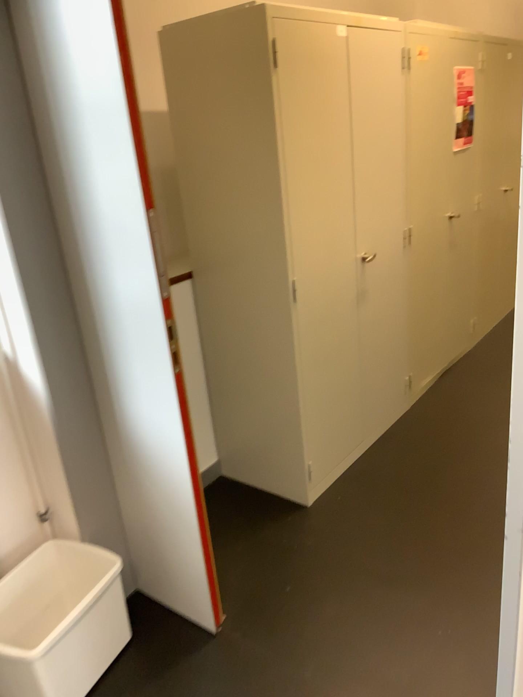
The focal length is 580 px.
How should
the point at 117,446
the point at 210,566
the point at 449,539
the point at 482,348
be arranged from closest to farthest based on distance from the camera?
the point at 117,446
the point at 210,566
the point at 449,539
the point at 482,348

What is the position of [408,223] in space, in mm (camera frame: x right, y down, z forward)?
(750, -595, 2953)

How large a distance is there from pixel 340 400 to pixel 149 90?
148cm

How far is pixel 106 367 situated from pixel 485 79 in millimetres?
3135

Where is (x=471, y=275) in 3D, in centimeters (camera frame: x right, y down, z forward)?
(140, -44, 387)

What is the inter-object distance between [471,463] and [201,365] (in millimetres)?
1310

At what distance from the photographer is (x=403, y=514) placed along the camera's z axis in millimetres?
2377

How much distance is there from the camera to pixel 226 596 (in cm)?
205

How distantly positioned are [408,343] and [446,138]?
44.4 inches

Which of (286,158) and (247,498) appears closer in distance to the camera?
(286,158)

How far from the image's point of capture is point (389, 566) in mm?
2113

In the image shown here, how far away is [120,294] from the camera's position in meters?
1.56

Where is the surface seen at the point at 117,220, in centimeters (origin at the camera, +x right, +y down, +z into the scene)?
(-36, -31, 148)

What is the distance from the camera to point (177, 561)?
1.85 metres

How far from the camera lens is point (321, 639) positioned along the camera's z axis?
1.84 metres

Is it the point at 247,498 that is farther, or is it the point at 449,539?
the point at 247,498

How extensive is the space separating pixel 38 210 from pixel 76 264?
177mm

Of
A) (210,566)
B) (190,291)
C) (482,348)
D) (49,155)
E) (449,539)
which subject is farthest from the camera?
(482,348)

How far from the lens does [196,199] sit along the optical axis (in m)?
2.26

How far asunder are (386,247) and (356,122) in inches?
24.9

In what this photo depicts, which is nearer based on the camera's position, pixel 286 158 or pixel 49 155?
pixel 49 155

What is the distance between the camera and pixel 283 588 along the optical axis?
2.06 m

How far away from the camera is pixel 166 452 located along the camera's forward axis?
1675 mm
